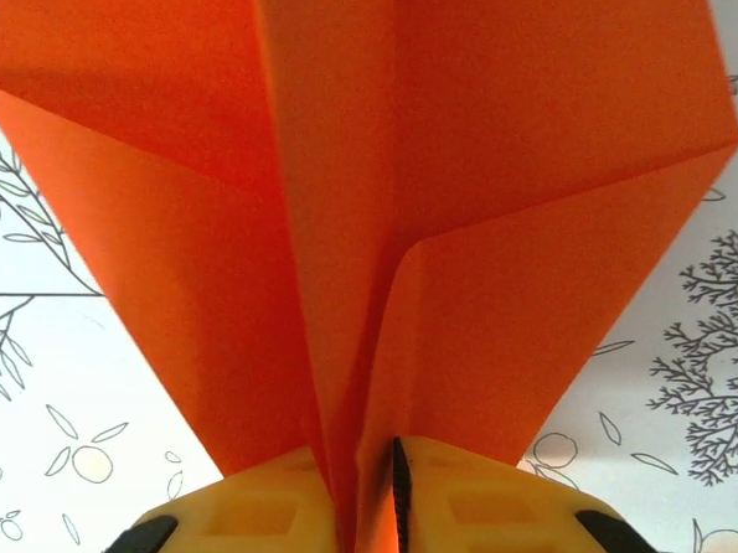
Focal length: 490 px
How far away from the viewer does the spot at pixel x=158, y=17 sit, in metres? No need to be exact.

0.07

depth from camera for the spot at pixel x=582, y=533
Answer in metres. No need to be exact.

0.06

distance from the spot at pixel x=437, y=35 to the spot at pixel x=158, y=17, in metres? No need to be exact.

0.04

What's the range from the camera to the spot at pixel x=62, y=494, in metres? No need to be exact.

0.11

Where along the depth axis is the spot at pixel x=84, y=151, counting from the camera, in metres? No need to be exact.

0.07

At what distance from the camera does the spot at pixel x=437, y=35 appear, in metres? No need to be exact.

0.08

